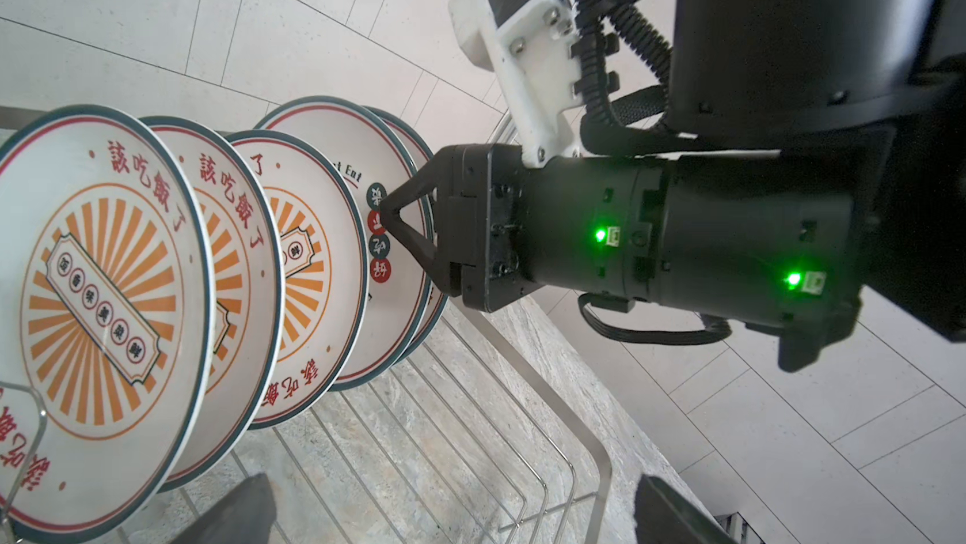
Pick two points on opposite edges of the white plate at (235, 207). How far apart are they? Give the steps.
Actual span ≈ 14.8 cm
Edge pixels: (209, 129), (226, 453)
Span in the image = √((226 − 209)² + (453 − 129)²) = 324 px
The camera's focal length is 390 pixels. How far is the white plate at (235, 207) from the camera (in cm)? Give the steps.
Depth = focal length × actual span / span in the image = 390 × 14.8 / 324 = 17.8 cm
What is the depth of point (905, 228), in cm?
11.4
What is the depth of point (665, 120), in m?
0.13
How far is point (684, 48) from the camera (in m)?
0.11
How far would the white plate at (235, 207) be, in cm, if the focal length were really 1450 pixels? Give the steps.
Depth = focal length × actual span / span in the image = 1450 × 14.8 / 324 = 66.2 cm
